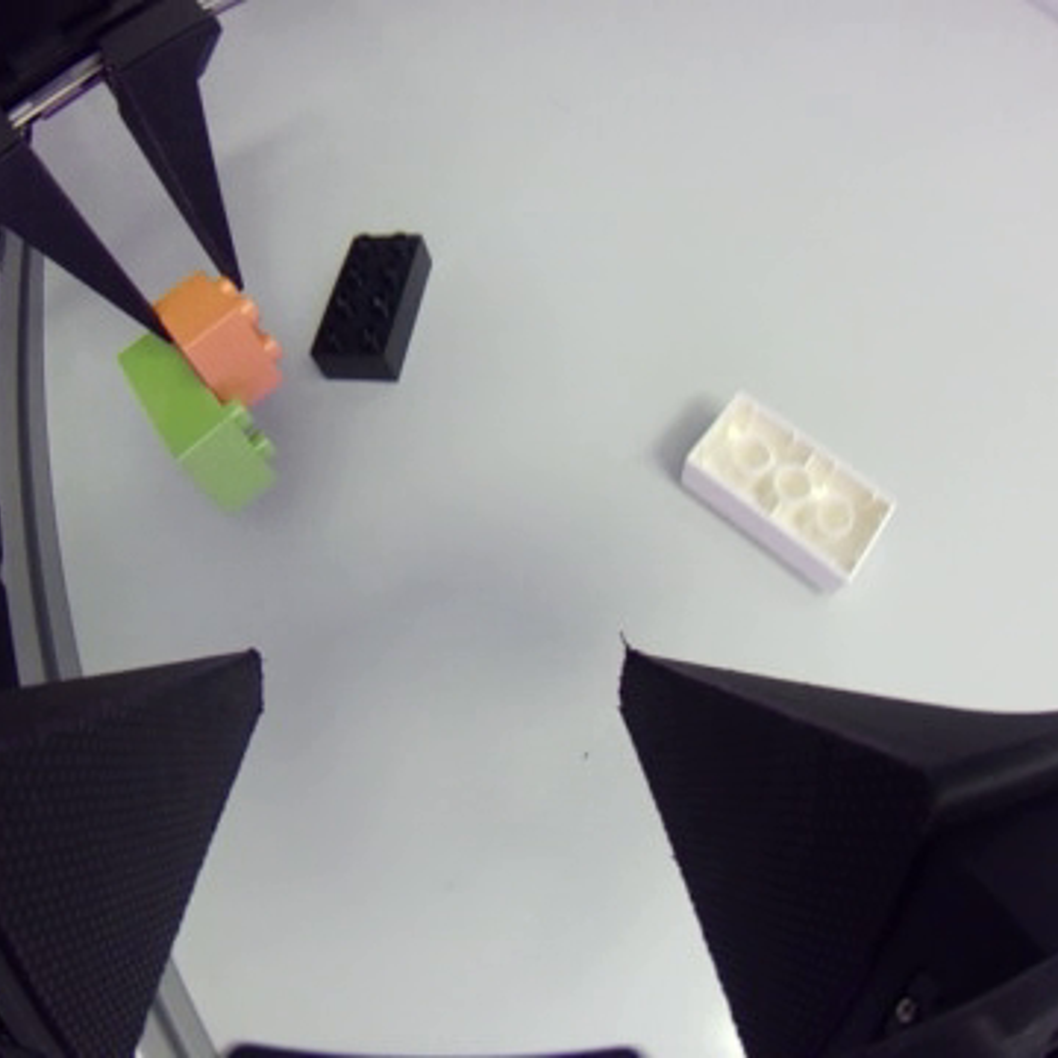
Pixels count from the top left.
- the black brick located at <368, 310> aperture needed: 0.036 m
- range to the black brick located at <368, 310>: 0.250 m
